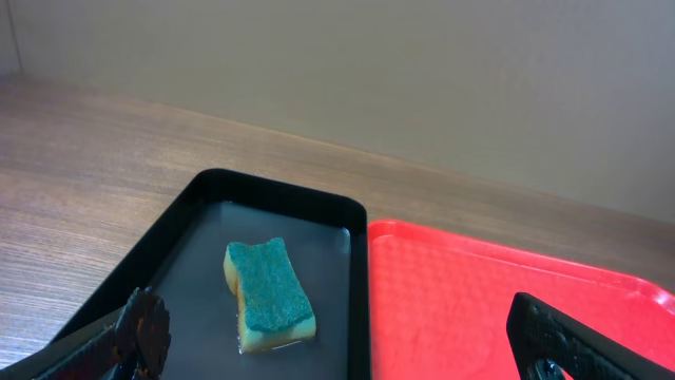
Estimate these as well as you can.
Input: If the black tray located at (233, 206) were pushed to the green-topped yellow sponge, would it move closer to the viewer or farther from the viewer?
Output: closer
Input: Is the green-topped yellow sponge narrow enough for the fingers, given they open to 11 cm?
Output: yep
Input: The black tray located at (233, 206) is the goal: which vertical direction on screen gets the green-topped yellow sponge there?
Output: up
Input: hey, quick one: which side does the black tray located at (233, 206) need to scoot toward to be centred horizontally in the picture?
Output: right
